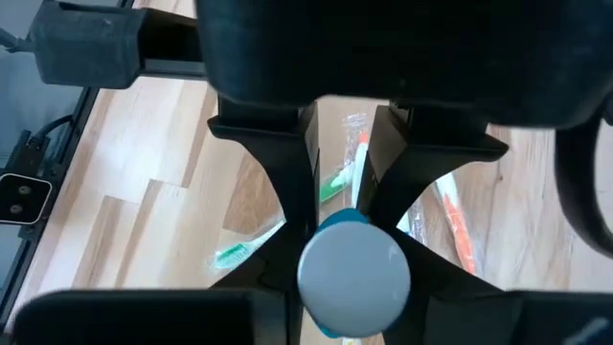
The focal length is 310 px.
I'd like to know the width of the cap. Report lengths in millimetres. A rough figure will do. -> Around 23 mm
